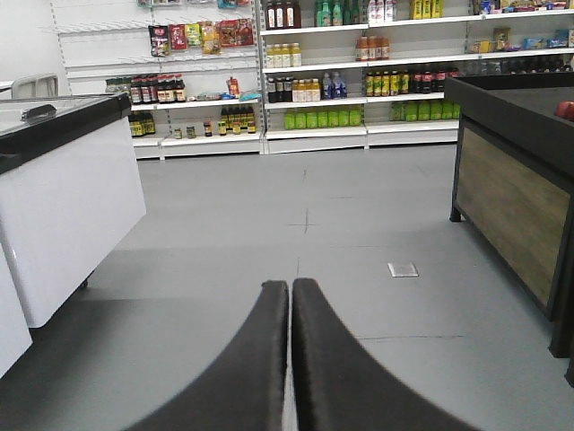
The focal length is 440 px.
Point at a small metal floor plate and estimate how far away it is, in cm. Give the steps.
Location: (399, 269)
Opposite edges: (389, 269), (416, 269)
Span in pixels = 416 - 389 = 27 px
Physical span ≈ 11.6 cm
Distance from the camera = focal length × physical span / span in pixels = 440 × 11.6 / 27 = 189.0 cm
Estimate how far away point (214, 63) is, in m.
4.093
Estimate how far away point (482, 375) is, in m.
1.365
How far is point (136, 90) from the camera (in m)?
3.977
